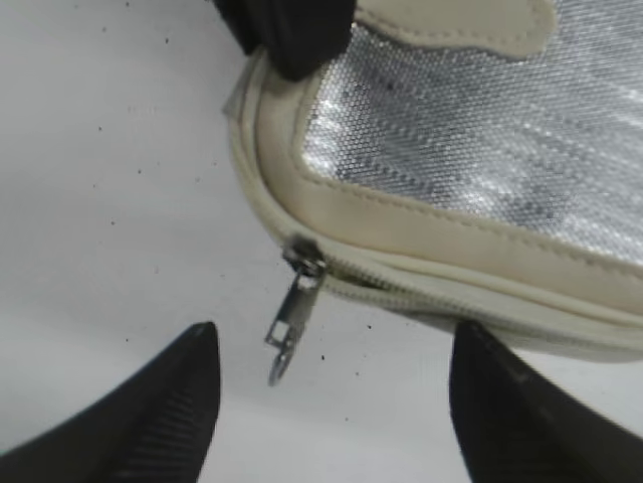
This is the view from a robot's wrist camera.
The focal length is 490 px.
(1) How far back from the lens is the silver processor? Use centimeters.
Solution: No silver processor in view
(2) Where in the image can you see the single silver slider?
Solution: (303,252)
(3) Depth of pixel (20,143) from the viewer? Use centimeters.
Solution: ~28.2 centimeters
